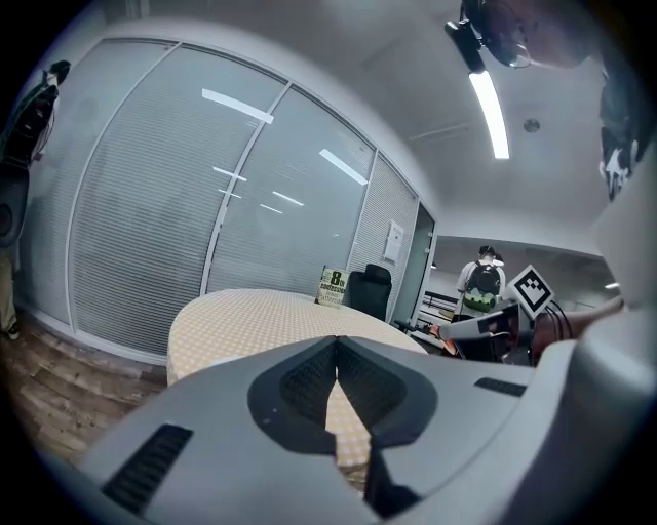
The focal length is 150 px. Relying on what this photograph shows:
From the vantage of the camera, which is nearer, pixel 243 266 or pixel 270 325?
pixel 270 325

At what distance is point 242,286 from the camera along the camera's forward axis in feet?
3.117

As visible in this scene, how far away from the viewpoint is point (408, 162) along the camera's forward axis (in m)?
1.865

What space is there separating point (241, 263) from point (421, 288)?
9.389 ft

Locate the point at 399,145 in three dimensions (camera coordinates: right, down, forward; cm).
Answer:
(95.6, -160.1, 172.1)

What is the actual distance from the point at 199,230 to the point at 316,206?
83.1 centimetres

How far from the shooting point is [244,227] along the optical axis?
0.908 meters

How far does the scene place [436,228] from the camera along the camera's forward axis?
2641 millimetres

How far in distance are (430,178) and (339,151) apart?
2.137 meters

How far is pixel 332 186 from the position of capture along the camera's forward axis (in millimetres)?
1228

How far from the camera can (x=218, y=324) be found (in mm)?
394

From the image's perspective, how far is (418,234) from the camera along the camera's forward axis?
2.637 metres

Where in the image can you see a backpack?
(481, 282)

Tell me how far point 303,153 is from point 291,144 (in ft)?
0.382

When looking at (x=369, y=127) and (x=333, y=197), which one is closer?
(x=333, y=197)

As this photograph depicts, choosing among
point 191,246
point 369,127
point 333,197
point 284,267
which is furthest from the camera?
point 369,127

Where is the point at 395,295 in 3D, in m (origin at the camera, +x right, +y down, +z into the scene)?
(0.930, 0.484, 2.067)

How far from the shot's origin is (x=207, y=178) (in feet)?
2.380
